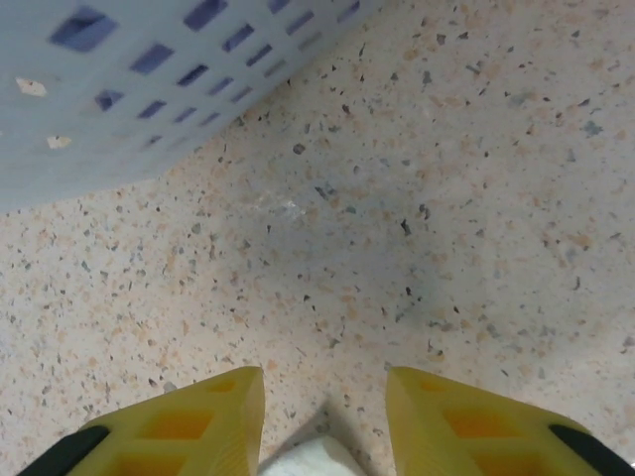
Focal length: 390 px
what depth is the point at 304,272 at 0.117 m
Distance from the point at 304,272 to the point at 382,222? 0.028 m
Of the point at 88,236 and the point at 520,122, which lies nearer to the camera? the point at 520,122
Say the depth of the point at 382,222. 0.110 m
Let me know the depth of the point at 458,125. 0.105 m
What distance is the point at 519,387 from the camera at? 0.102 m
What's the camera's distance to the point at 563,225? 0.098 m
